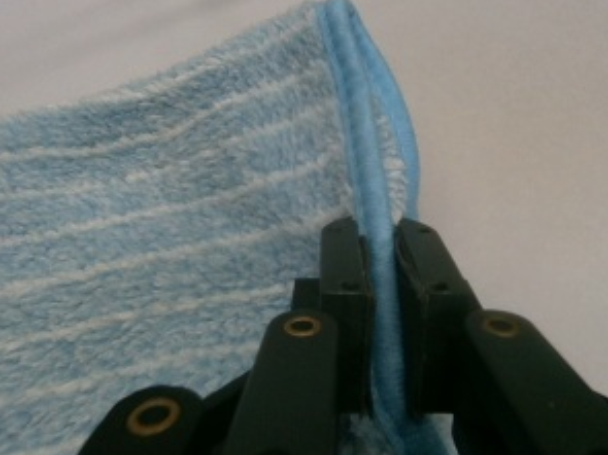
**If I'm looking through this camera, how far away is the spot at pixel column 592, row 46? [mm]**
roughly 226 millimeters

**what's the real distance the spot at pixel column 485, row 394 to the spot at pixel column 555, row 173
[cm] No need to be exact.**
roughly 16 centimeters

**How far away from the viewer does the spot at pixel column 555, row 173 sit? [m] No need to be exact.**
roughly 0.18 meters

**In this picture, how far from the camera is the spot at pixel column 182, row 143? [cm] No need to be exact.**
roughly 13 centimeters

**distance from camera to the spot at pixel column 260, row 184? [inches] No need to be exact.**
roughly 5 inches

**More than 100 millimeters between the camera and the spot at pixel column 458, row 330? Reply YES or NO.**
NO

